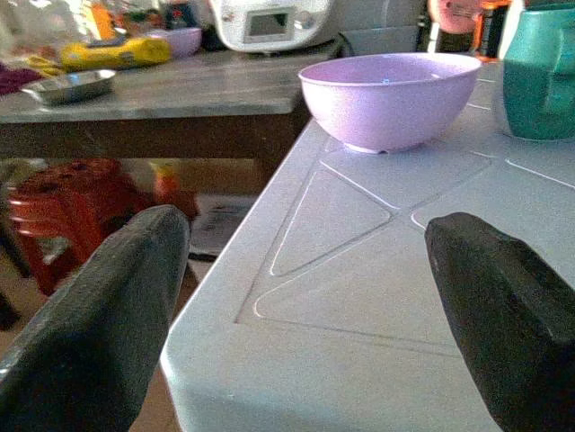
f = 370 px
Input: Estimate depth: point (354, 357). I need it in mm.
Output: 130 mm
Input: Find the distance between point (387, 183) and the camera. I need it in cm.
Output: 25.3 cm
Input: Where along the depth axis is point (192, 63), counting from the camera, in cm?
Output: 87.1 cm
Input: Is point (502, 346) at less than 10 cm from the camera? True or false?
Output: True
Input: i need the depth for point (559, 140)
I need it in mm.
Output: 287 mm
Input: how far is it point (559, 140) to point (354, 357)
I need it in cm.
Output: 27.0 cm
